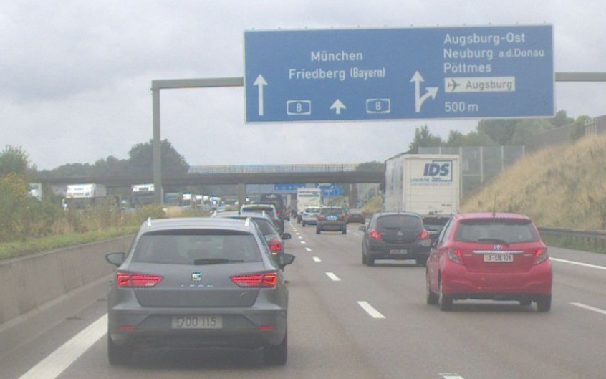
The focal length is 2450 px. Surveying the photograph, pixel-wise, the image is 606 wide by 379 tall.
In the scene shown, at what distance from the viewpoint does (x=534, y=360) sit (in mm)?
24714

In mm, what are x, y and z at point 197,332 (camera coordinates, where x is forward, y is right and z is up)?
(21586, -931, -1247)

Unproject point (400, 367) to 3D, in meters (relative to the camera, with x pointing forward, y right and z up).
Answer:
(23.47, 0.93, -1.69)

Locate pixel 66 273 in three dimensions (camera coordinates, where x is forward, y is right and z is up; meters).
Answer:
(30.84, -2.97, -1.05)

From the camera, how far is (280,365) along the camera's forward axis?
2152 centimetres

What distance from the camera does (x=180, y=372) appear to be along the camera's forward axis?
73.4 feet

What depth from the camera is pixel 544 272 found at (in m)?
35.2

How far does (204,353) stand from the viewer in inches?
847

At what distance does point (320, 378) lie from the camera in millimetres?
21691

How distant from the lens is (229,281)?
2160cm

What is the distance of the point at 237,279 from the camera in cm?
2156

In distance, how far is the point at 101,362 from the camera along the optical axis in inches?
930
